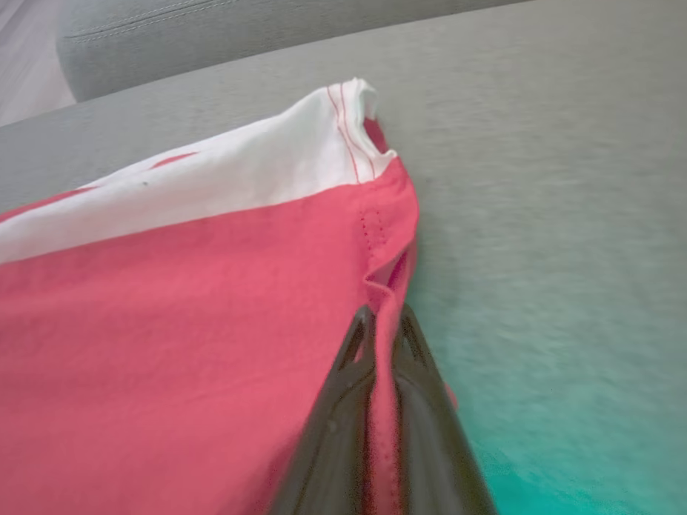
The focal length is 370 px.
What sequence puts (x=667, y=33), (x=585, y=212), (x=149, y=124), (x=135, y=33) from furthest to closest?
(x=135, y=33) → (x=149, y=124) → (x=667, y=33) → (x=585, y=212)

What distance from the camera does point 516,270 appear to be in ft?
0.337

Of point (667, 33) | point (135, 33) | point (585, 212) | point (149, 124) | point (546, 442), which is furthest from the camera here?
point (135, 33)

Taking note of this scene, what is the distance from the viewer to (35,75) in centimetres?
118.9

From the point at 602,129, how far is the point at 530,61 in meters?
0.054

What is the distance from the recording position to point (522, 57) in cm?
16.8

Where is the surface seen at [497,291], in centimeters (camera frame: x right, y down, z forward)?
(4.4, 1.0, 10.0)

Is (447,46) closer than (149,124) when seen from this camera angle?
Yes

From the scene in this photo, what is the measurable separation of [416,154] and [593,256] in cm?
7.3

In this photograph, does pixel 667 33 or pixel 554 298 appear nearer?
pixel 554 298

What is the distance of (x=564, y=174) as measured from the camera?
0.122m

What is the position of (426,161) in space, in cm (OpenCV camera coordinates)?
(3.1, -3.6, 13.9)

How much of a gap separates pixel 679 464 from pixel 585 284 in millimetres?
49

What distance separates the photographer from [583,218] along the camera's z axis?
110mm

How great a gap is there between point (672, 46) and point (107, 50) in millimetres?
457

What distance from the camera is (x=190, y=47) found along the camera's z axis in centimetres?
37.5

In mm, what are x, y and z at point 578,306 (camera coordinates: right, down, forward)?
(63, 13, 92)

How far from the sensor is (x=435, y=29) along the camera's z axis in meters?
0.199

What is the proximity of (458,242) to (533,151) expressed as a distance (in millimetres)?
52

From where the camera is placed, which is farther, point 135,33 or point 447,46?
point 135,33

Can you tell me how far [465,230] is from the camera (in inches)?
4.50

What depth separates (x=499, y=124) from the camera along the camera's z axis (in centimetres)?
14.3

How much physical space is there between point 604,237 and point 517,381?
0.178 ft
